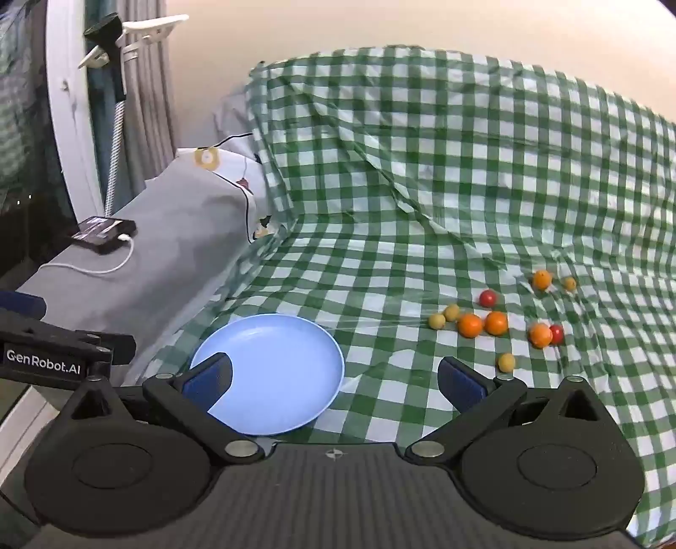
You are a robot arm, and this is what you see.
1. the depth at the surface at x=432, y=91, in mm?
563 millimeters
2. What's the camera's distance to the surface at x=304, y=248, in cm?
65.1 centimeters
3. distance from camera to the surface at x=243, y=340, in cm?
43.3 centimeters
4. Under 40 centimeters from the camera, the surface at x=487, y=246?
no
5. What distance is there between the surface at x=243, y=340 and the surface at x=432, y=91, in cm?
60.6 centimeters
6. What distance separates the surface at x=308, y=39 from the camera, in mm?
688 millimeters
